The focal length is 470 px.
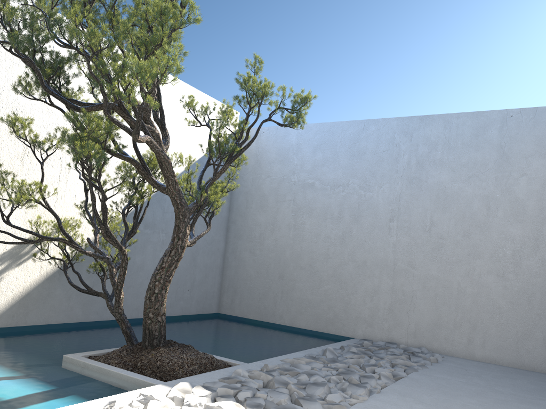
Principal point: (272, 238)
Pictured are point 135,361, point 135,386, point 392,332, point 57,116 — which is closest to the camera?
point 135,386

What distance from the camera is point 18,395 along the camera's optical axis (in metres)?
2.64

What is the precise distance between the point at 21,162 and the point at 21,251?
81 cm

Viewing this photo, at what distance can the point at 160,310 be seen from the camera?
11.5ft

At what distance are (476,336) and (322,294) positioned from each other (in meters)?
1.87

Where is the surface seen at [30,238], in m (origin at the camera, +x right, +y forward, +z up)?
(-2.28, 4.42, 0.00)

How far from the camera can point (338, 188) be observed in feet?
20.0

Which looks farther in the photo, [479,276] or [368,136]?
[368,136]

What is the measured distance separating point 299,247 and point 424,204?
5.59 feet

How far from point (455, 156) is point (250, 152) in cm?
286

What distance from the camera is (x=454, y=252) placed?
5.29 metres

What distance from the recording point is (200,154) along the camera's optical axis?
6.37m

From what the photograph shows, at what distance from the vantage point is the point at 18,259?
14.3ft

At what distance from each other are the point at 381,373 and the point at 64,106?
12.7 feet

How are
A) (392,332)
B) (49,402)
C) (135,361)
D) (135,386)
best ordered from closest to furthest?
(49,402)
(135,386)
(135,361)
(392,332)

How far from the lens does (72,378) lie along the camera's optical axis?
10.1 feet

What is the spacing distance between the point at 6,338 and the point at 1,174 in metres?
1.39

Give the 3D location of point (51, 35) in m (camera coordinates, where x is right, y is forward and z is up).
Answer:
(-1.59, 3.39, 1.46)

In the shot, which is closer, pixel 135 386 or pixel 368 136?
pixel 135 386

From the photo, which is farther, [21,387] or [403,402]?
[403,402]

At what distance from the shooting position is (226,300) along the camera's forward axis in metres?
6.87

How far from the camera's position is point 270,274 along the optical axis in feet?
21.4

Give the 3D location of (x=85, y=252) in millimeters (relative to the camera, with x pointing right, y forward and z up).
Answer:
(-1500, 3774, -108)
